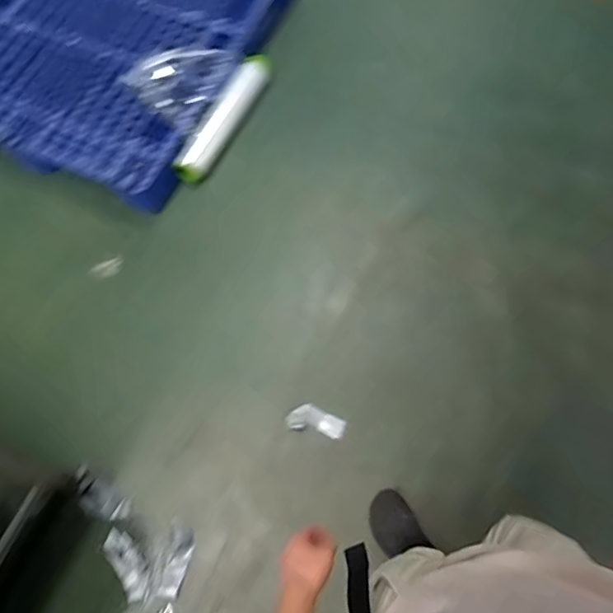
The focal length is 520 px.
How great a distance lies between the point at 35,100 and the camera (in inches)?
78.37

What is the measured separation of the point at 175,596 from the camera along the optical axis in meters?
1.415

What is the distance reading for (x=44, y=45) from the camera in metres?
2.111

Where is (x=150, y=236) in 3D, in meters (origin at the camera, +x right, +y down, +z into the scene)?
(-0.615, -0.278, 2.036)

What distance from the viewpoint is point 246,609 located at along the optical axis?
4.691ft

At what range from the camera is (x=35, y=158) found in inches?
75.52

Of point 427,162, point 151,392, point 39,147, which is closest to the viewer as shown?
point 151,392

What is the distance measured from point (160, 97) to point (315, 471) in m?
1.462

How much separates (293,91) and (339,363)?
45.45 inches

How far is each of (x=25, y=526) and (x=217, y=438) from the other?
0.587 meters

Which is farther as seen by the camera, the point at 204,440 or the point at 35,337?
the point at 35,337

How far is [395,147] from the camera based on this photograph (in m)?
2.166

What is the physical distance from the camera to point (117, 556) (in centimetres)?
145.6

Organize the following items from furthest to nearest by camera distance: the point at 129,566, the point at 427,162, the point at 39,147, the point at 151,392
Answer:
the point at 427,162
the point at 39,147
the point at 151,392
the point at 129,566

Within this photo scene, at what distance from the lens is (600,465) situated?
1551 mm

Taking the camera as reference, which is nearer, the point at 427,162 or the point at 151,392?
the point at 151,392

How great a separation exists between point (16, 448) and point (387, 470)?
1161 mm

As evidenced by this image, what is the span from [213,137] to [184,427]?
3.617ft

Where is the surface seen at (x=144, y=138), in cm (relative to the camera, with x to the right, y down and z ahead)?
(-59.0, -61.1, 188.4)

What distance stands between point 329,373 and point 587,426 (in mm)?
796

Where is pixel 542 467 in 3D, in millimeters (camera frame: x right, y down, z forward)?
(725, 495, 1587)

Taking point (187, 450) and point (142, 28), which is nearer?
point (187, 450)

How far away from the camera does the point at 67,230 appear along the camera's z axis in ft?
7.090
